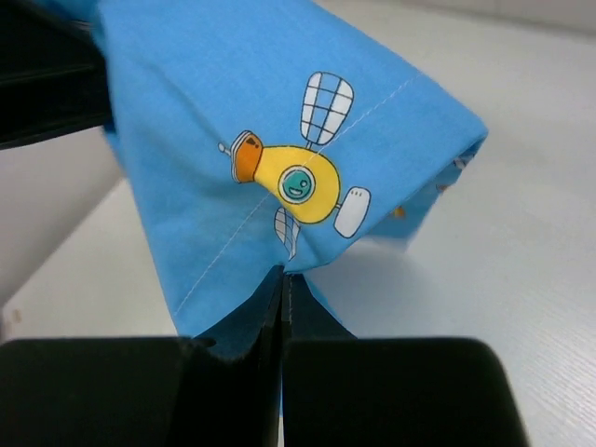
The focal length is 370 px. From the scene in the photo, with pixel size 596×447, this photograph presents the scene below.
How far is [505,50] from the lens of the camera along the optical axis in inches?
15.49

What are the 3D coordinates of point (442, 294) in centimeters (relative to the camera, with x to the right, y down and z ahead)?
(11.8, 5.7, 30.3)

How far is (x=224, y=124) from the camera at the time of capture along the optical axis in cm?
12.2

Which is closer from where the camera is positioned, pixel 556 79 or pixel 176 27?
pixel 176 27

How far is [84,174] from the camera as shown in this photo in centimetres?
55.3

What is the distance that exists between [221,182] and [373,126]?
5.6 cm

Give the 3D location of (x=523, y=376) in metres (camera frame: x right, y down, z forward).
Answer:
(0.156, 0.105, 0.254)

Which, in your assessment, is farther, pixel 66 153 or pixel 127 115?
pixel 66 153

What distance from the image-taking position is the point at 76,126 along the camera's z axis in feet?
0.536

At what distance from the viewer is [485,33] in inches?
16.35

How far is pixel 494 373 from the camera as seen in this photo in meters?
0.031

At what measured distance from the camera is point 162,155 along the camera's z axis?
134 millimetres

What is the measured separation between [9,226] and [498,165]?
2.087 ft

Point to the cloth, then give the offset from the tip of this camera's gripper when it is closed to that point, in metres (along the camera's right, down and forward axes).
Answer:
[214, 112], offset (-0.023, -0.057, -0.026)

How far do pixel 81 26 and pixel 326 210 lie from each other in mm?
133

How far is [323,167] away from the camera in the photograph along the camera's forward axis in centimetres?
11.8

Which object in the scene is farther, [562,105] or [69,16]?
[562,105]

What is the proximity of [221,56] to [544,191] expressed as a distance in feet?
0.973
